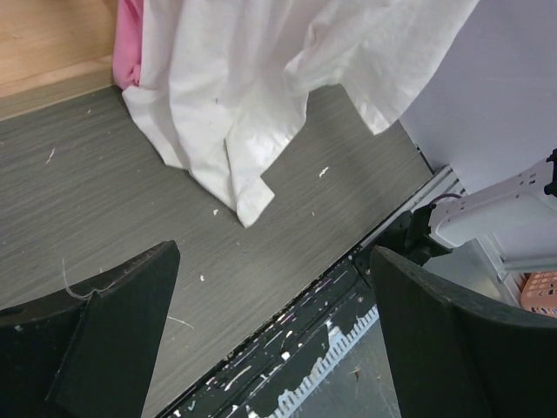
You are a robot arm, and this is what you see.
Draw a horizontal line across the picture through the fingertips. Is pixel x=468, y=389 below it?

yes

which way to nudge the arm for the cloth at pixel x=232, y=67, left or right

left

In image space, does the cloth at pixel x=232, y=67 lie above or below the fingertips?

above

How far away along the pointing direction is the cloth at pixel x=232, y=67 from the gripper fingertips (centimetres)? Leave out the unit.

36.1

